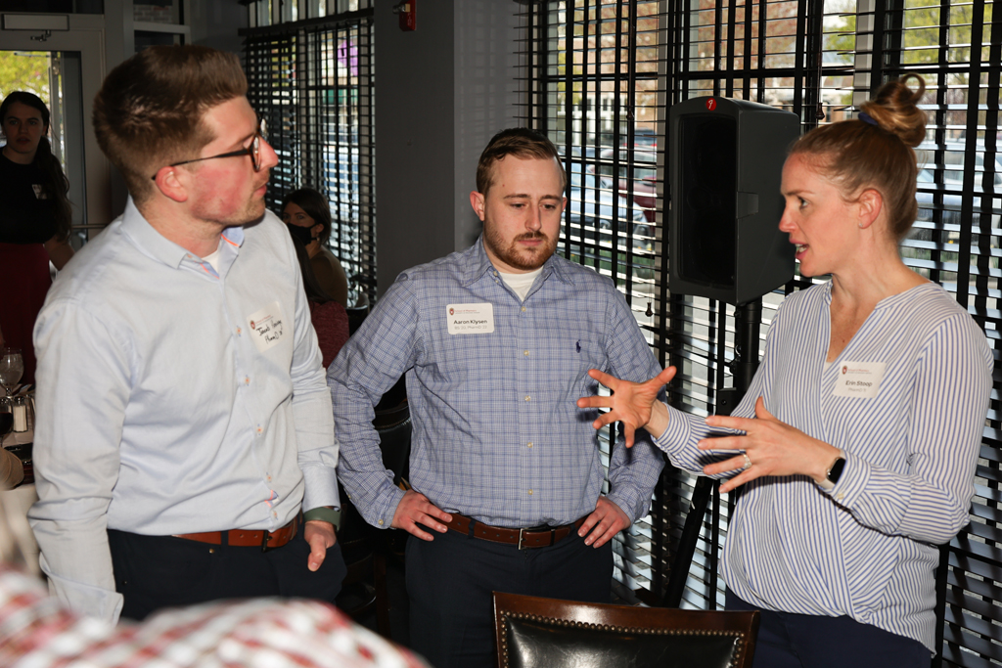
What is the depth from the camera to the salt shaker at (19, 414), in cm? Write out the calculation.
Opposite edges: (19, 396), (20, 432)
Physical span across the line of sight: about 12.2 cm
Apparent span = sqrt((20 - 19)^2 + (432 - 396)^2) = 36 px
Focal length: about 880 px
Distance = focal length * physical span / apparent span = 880 * 12.2 / 36 = 298.2 cm
